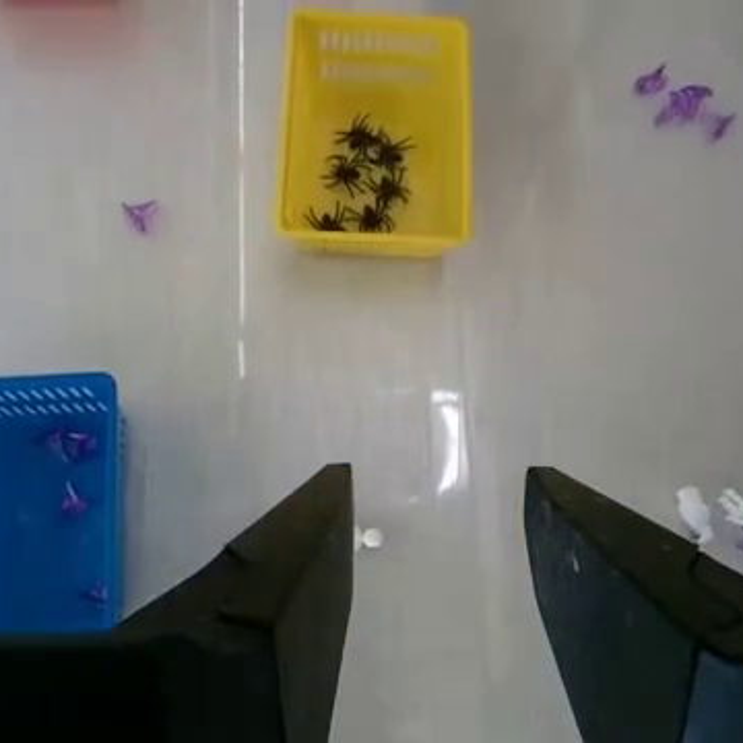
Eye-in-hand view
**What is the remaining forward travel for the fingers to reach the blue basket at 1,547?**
23.3 centimetres

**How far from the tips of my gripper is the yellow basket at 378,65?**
40.7 centimetres

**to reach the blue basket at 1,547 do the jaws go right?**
no

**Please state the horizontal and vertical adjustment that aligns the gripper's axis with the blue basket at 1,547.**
23.4 centimetres left / 17.0 centimetres down

